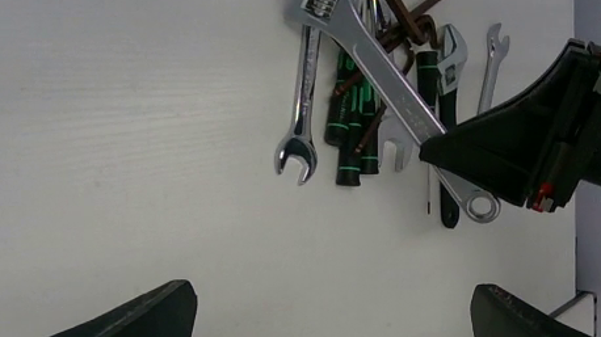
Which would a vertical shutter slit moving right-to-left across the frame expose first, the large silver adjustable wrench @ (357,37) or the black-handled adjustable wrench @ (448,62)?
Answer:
the black-handled adjustable wrench
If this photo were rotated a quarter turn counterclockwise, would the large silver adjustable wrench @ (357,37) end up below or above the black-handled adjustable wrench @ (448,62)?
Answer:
below
